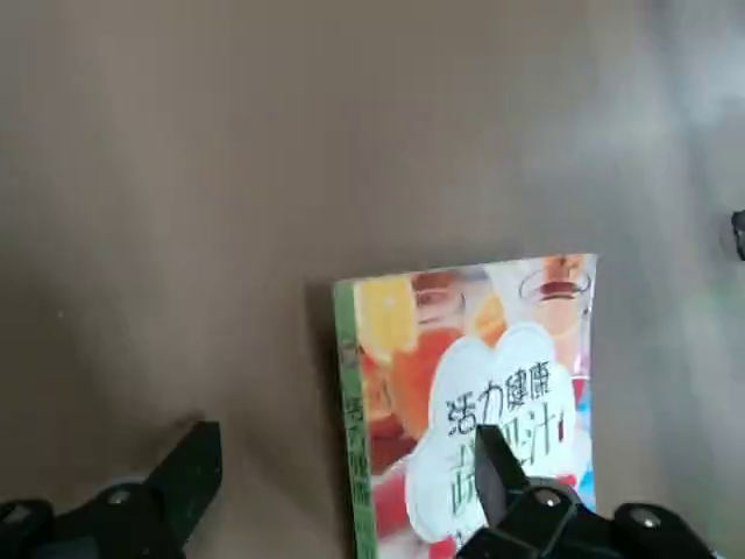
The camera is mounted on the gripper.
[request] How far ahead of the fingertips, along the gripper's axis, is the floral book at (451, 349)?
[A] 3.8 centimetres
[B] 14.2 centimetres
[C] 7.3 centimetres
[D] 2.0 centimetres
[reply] [A]
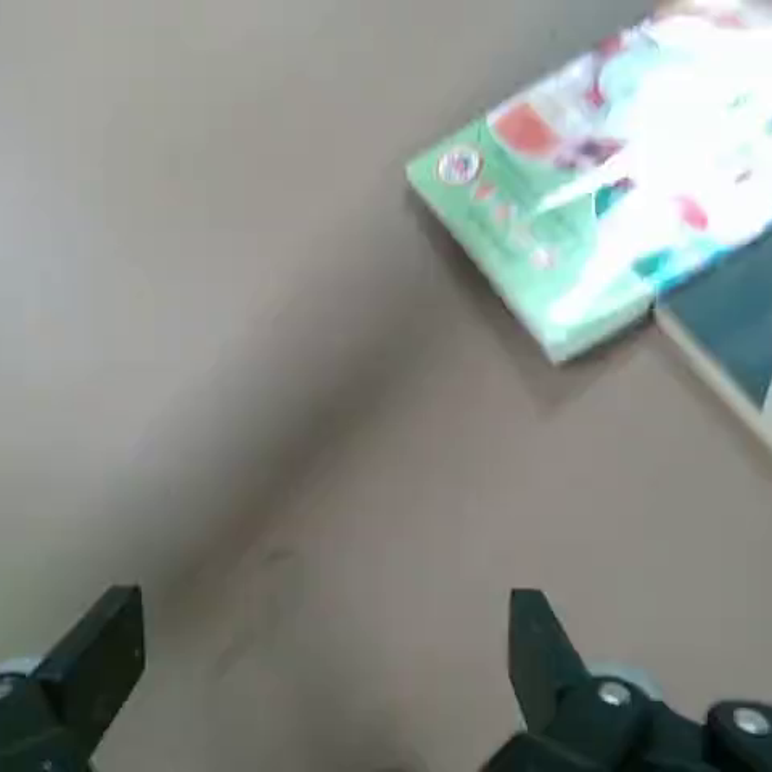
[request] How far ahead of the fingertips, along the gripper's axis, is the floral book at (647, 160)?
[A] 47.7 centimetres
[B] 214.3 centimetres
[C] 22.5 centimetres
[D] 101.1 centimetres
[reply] [C]
